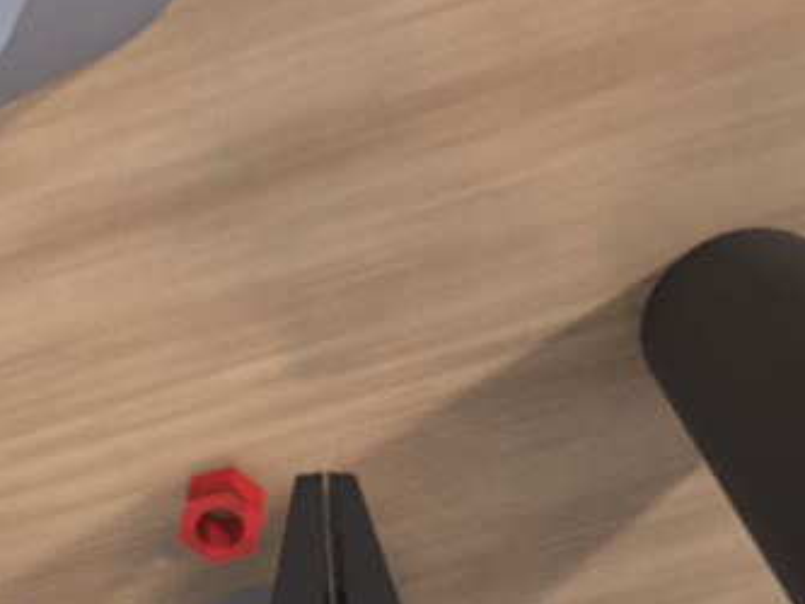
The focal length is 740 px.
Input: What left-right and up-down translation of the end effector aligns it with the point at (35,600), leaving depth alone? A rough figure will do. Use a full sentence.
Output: To aim the arm at the point at (35,600), jog it 3 inches left and 2 inches down.
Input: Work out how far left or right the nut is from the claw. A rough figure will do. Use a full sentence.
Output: Taken left-right from the claw, the nut is located 1 inch left.
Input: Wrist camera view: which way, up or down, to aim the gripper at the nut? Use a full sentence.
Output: Going by the hand-eye camera, the hand must shift toward the nut down.
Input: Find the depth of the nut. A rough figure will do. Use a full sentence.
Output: The distance between the lens and the nut is 7 inches.
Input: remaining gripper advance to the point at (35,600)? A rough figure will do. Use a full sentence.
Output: Projected onto the approach axis, the distance from the fingertips to the point at (35,600) comes to 1 inch.
